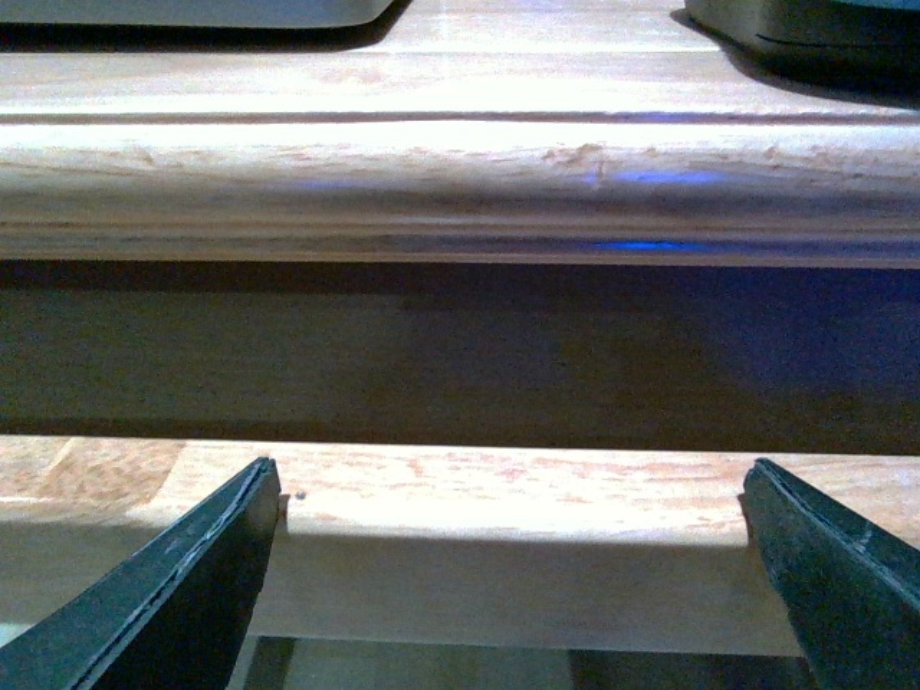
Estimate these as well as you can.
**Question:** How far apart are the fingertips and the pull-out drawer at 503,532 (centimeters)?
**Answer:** 1.0 centimeters

